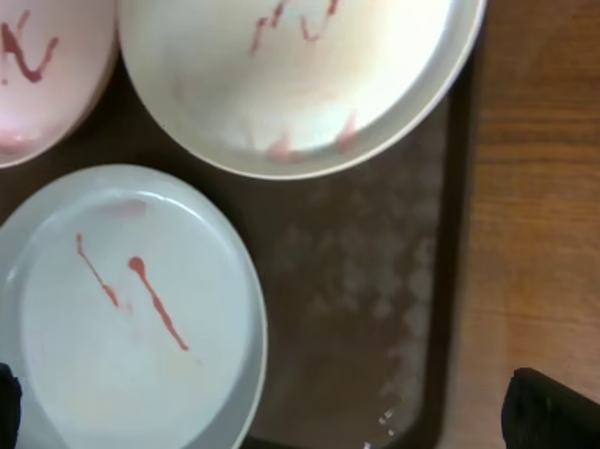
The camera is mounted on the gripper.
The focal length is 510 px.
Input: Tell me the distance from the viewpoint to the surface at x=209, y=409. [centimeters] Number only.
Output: 26.6
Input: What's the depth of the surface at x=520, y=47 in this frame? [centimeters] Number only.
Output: 25.0
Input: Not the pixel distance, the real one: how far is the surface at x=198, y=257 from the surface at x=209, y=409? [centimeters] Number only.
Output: 7.9
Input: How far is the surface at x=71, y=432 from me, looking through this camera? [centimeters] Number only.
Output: 27.9
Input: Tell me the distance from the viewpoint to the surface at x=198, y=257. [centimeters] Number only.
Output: 27.1
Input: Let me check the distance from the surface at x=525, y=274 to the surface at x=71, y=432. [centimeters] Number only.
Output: 25.4
